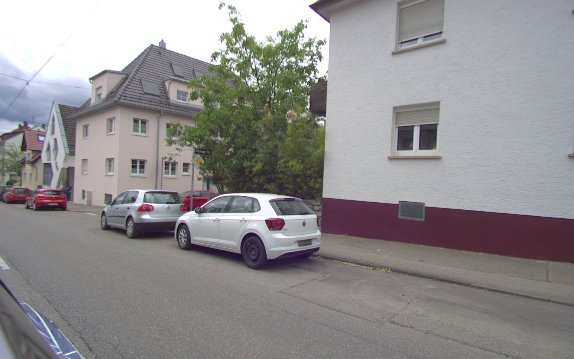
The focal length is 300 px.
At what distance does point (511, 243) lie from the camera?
21.5 feet

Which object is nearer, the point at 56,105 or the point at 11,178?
the point at 56,105

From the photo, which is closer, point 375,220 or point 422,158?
point 422,158

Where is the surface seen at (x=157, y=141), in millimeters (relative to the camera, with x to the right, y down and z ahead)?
(-9492, -2753, 22557)

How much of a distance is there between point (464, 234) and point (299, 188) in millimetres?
5386

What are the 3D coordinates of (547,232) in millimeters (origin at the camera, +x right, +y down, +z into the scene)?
(5512, 1087, 6202)

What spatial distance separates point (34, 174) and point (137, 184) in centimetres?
2893

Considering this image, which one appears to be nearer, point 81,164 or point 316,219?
point 316,219

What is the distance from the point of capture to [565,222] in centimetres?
603

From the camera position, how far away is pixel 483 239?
693 cm

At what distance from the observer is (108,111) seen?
72.4 ft

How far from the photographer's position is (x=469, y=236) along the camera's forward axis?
7124 mm

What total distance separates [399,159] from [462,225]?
2.20m

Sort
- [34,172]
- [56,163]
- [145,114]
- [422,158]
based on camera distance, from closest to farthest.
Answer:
[422,158], [145,114], [56,163], [34,172]

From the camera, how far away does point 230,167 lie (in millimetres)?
12009

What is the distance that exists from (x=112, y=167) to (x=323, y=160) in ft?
56.6

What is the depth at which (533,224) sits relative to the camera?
6.35 m

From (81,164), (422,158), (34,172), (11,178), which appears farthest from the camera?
(11,178)

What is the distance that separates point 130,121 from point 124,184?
14.2ft

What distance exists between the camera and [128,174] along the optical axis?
21.3 m

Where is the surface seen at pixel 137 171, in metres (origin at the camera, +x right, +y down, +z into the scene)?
(-10.59, -0.47, 21.86)

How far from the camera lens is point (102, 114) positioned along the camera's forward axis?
23.1 meters

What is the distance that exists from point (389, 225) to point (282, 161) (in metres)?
4.01
